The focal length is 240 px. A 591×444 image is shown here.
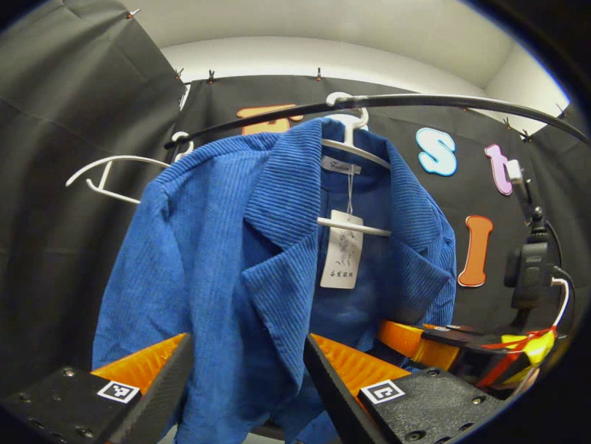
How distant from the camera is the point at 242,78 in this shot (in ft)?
2.933

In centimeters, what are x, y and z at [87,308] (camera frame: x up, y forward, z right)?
(-30.3, 44.5, -60.9)

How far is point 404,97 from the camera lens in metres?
0.217

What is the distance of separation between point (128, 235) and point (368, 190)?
25.3 cm

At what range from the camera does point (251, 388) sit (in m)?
0.176

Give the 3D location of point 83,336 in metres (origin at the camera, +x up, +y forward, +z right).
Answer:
(-0.411, 0.403, -0.622)

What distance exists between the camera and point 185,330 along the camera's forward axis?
0.160 meters

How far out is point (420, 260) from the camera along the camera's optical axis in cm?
18.6

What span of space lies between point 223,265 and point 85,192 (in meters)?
0.603

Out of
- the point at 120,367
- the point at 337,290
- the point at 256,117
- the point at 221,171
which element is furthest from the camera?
the point at 256,117

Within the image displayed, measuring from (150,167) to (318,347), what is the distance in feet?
2.942

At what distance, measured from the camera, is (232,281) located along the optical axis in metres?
0.173

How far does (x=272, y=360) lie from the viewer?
0.600ft

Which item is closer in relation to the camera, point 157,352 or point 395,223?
point 157,352

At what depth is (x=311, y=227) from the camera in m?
0.192

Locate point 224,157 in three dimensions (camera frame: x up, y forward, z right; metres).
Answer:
(0.065, 0.192, -0.061)

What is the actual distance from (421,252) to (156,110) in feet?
3.268

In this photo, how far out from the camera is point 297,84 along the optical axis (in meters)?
0.869

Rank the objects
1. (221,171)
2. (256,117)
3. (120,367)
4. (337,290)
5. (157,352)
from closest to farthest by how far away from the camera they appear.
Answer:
(120,367), (157,352), (221,171), (337,290), (256,117)

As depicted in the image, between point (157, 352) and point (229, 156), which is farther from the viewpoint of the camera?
point (229, 156)

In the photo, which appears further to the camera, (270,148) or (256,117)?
(256,117)

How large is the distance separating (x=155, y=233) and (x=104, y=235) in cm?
59.9

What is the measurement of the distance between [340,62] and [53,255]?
2061mm
